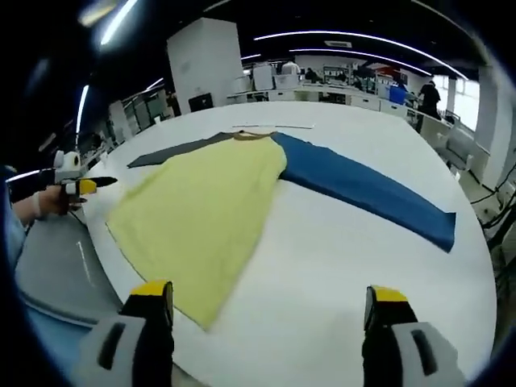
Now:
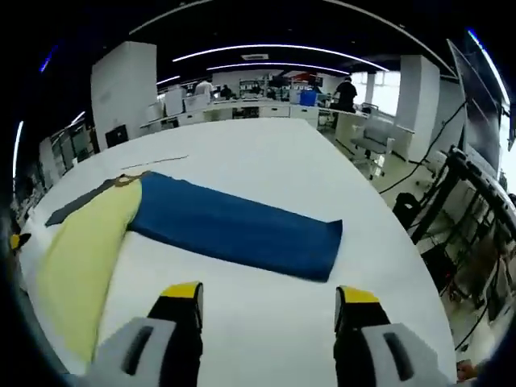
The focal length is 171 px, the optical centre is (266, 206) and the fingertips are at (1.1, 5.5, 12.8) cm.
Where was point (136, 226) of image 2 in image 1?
[291, 176]
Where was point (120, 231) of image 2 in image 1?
[274, 178]
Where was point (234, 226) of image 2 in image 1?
[386, 195]
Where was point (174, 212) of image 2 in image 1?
[331, 172]
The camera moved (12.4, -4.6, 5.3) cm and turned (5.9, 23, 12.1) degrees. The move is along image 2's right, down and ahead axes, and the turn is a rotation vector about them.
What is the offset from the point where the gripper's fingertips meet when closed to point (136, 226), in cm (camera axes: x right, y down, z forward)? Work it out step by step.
Match in image 1: (291, 176)
Lens distortion: too large to triangulate
Estimated depth: about 20.5 cm
Right of the camera: about -19.8 cm
Down from the camera: about 2.9 cm
From the fingertips = (right, down, depth) - fingertips = (-19.8, 2.9, 20.5) - (1.1, 5.5, 12.8) = (-20.9, -2.6, 7.7) cm
Between the fingers? no
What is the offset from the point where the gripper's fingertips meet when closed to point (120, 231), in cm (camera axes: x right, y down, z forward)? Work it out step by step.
Match in image 1: (274, 178)
Lens distortion: too large to triangulate
Estimated depth: about 19.0 cm
Right of the camera: about -22.4 cm
Down from the camera: about 3.8 cm
From the fingertips = (right, down, depth) - fingertips = (-22.4, 3.8, 19.0) - (1.1, 5.5, 12.8) = (-23.5, -1.7, 6.2) cm
Between the fingers? no
